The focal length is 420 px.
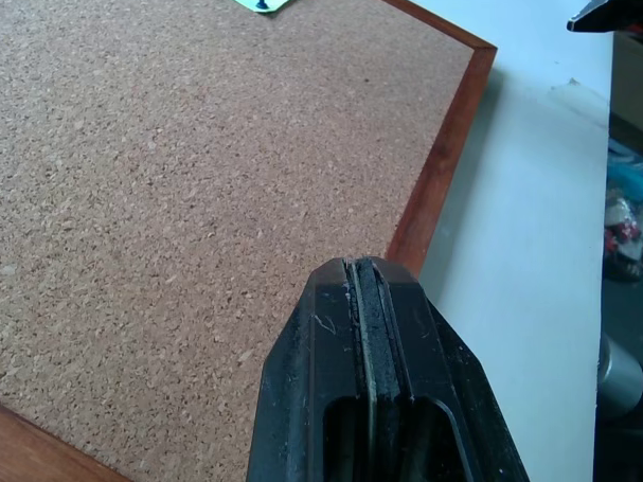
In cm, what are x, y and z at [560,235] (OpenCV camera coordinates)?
(13.5, -0.3, 23.6)

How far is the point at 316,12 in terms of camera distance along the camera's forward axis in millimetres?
256

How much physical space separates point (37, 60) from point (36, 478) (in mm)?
172

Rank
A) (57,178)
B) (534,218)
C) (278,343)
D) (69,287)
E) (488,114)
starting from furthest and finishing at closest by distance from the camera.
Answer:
(488,114), (534,218), (57,178), (69,287), (278,343)

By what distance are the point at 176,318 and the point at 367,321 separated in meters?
0.094

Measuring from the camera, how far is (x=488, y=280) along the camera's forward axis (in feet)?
0.652

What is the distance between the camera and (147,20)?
8.41 inches

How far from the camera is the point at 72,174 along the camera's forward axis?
0.161 meters

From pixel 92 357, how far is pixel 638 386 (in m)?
0.340

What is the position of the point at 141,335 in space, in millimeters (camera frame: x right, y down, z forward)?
(-60, 31, 137)

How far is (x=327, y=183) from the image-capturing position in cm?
19.0

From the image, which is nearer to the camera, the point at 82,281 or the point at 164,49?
the point at 82,281

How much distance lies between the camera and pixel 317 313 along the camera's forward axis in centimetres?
7.0

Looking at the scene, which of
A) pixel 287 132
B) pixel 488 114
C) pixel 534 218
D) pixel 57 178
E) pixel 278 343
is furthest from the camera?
pixel 488 114

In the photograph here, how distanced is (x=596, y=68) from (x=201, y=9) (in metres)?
0.344

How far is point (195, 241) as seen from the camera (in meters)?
0.160

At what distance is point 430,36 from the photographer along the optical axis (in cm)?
28.6

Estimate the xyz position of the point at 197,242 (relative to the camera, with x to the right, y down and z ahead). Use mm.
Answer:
(-47, 0, 160)

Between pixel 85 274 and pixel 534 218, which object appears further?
pixel 534 218

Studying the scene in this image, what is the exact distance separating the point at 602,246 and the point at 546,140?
83 millimetres

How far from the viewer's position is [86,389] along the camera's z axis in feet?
0.408

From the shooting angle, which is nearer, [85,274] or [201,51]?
[85,274]
